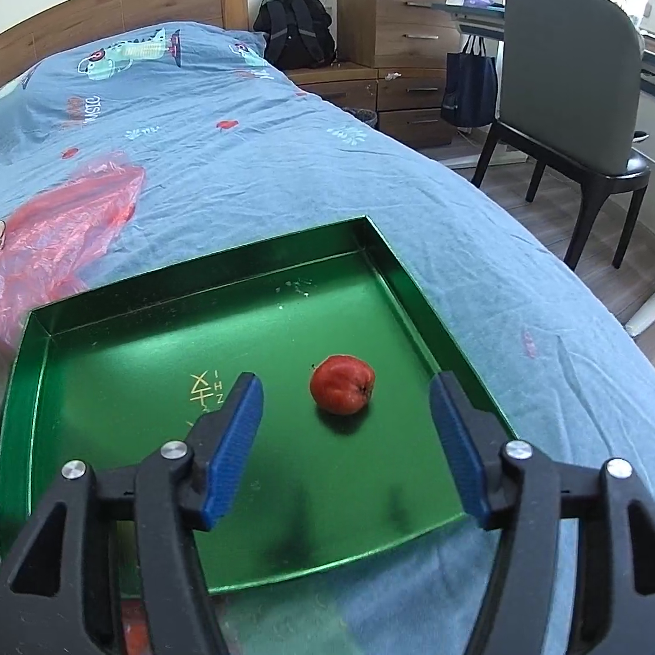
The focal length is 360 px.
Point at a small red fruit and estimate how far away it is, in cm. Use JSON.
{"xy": [341, 383], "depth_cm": 18.3}
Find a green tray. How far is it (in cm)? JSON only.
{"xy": [116, 369], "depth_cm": 21.6}
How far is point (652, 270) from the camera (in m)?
1.048
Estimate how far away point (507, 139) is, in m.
0.888
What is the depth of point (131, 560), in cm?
12.5
